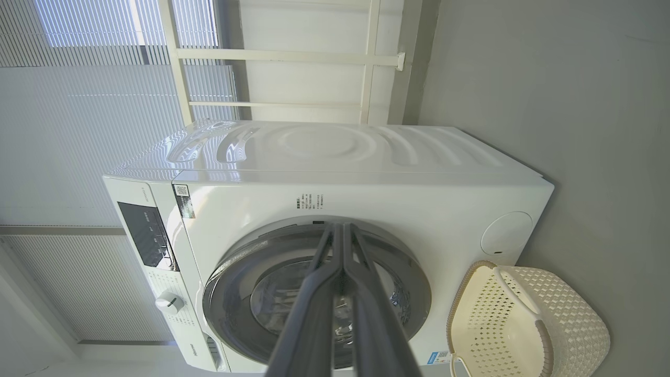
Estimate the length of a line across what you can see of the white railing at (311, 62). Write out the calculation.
True size ≈ 95.4 cm
Edges: (170, 62), (403, 62)
Apparent size = 403 - 170 = 233 px
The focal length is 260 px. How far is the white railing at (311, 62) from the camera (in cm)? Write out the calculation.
Depth = focal length × true size / apparent size = 260 × 95.4 / 233 = 106.5 cm
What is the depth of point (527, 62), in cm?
53.1
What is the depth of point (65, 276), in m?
1.745
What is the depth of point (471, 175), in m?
0.461
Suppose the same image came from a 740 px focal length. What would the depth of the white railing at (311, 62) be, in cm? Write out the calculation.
Depth = focal length × true size / apparent size = 740 × 95.4 / 233 = 303.0 cm
